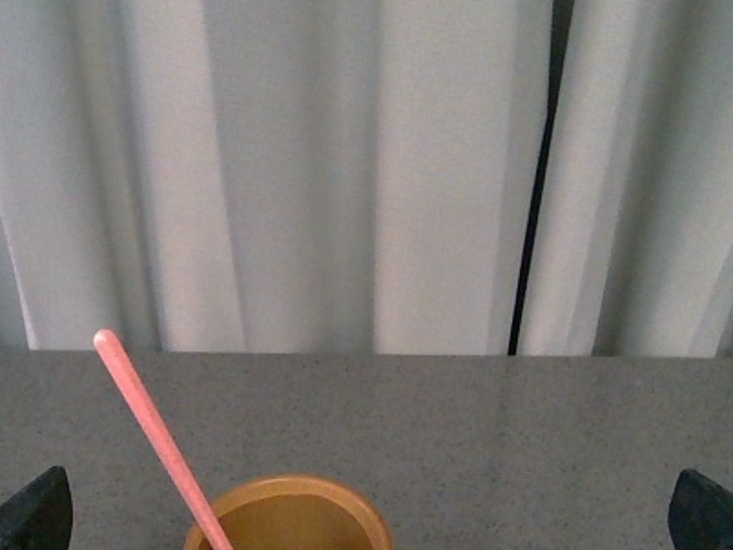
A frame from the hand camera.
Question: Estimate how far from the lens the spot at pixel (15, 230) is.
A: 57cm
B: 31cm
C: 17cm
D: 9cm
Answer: A: 57cm

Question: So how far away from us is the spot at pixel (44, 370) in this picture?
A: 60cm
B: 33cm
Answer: A: 60cm

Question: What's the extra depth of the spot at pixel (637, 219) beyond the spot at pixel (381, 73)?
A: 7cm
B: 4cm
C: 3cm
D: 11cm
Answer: D: 11cm

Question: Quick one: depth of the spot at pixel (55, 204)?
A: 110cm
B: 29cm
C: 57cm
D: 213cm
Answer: C: 57cm

